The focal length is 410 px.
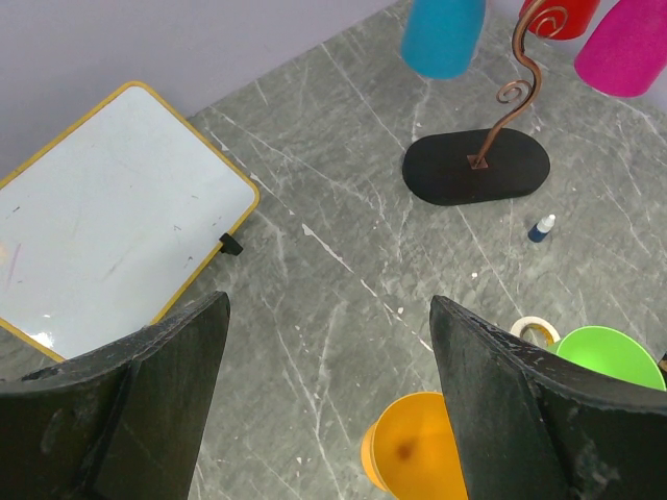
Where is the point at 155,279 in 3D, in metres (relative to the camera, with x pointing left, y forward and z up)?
(0.205, 0.472, -0.031)

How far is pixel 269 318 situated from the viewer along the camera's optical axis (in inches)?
19.64

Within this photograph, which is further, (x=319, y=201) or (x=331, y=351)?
(x=319, y=201)

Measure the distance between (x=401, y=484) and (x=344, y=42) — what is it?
706 mm

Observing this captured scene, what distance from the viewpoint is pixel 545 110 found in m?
0.674

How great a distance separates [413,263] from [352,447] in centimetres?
23.6

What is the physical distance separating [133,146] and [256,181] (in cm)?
17.0

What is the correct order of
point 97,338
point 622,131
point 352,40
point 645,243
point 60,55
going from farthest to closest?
point 352,40 → point 622,131 → point 645,243 → point 60,55 → point 97,338

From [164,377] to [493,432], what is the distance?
0.266 ft

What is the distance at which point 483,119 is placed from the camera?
2.172ft

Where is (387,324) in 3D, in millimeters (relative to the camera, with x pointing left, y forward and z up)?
(-67, 499, -87)

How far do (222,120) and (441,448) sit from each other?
55.1 cm

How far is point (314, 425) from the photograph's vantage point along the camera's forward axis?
444mm

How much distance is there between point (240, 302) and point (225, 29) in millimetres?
396

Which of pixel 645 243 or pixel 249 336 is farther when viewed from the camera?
pixel 645 243

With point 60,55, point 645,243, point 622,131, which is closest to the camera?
point 60,55

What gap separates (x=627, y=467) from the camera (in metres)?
0.056

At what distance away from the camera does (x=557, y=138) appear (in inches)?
25.45

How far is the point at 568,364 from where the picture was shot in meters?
0.089

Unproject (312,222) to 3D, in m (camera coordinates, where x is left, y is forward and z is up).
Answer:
(0.028, 0.564, 0.042)

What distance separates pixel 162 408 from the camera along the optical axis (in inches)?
3.88

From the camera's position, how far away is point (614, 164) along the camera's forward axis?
2.052ft

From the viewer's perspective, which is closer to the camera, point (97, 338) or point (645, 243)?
point (97, 338)
